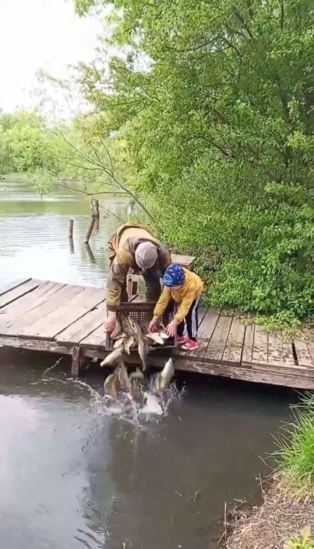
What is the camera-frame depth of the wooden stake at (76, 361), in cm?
558.2
